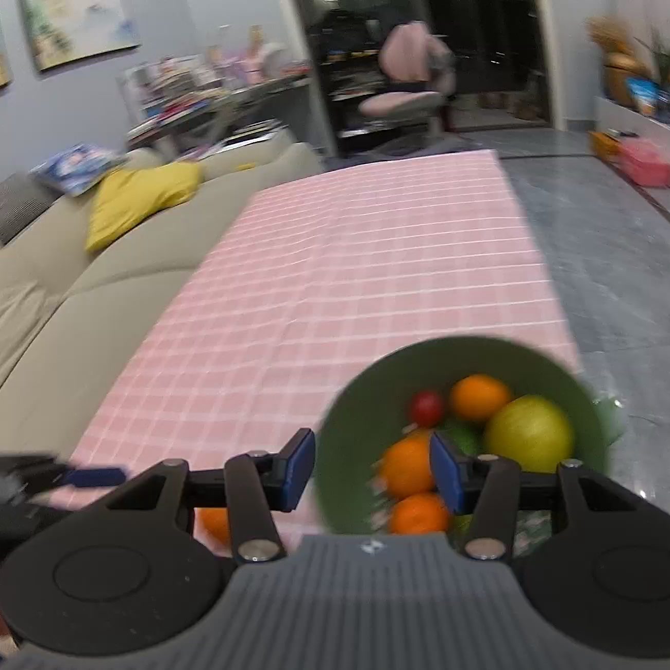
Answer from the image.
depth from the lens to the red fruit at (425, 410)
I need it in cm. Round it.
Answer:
30 centimetres
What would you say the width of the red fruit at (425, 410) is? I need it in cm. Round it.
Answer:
3 centimetres
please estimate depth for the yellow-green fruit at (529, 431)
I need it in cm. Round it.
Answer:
23 centimetres
